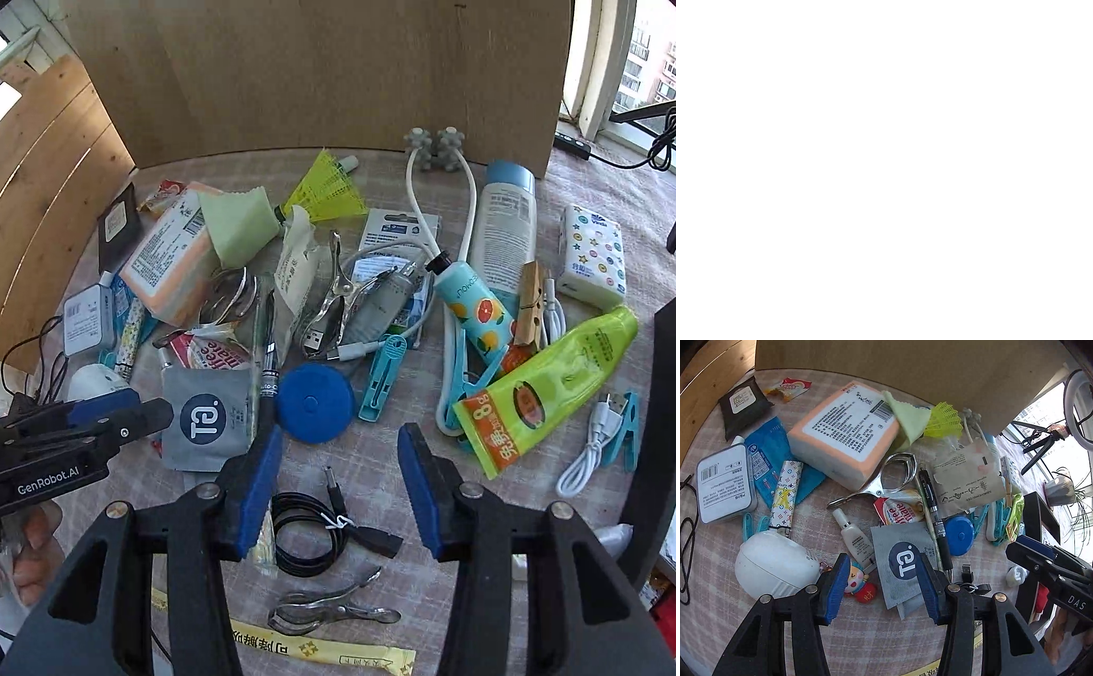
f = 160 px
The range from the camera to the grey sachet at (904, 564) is 14.5 cm.
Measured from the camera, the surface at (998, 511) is 20.4 cm away.
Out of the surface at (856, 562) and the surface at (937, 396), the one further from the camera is the surface at (937, 396).
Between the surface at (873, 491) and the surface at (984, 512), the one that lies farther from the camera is the surface at (984, 512).
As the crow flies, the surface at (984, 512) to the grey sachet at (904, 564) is 13.3 cm.
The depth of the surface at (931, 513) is 17.5 cm.
